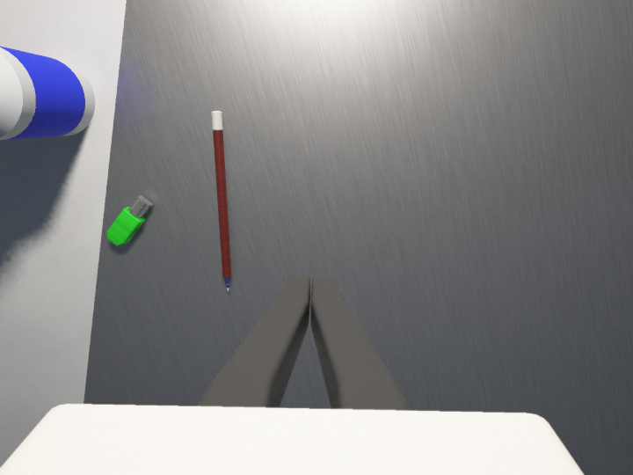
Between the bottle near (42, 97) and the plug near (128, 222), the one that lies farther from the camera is the plug.
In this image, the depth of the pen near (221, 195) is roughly 0.355 meters.
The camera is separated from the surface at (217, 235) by 0.372 meters.
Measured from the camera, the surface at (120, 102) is 0.345 meters away.
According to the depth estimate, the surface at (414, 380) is 0.403 meters from the camera.
